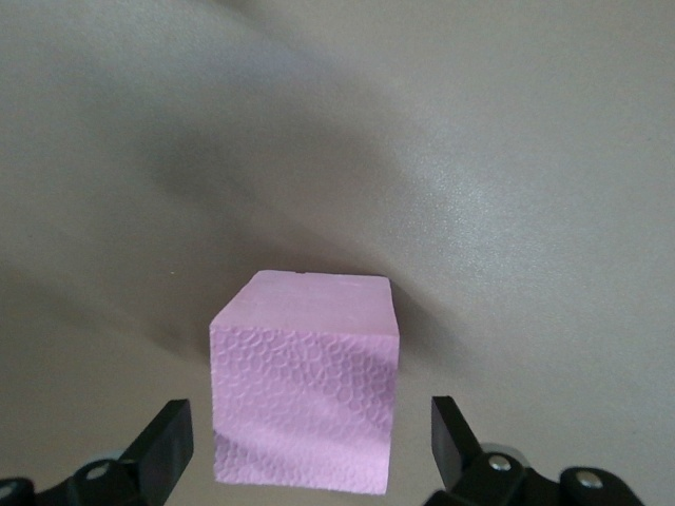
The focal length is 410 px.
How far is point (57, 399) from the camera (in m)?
0.206
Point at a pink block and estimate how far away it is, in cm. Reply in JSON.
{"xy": [306, 343], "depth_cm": 12.5}
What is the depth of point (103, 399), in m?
0.204
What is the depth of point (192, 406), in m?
0.202
